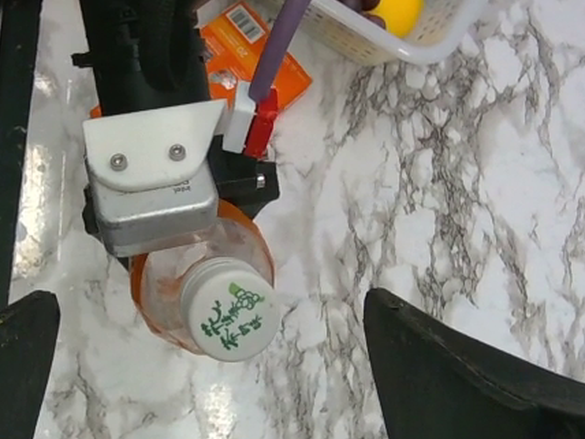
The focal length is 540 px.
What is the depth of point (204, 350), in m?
0.167
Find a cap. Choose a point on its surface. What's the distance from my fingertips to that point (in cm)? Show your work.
Where the fingertips would meet: at (208, 303), depth: about 14.9 cm
Cap: at (231, 315), depth: about 16.5 cm
Ahead = object depth - fingertip depth = 16.5 - 14.9 = 1.6 cm
Right of the fingertips: about 0.6 cm
Down from the fingertips: about 0.6 cm
Total distance = sqrt(ahead^2 + right^2 + down^2) = sqrt(1.6^2 + 0.6^2 + 0.6^2) = 1.8 cm
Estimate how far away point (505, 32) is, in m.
0.550
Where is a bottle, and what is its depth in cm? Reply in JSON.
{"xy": [204, 294], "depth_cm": 16.3}
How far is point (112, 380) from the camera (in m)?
0.450
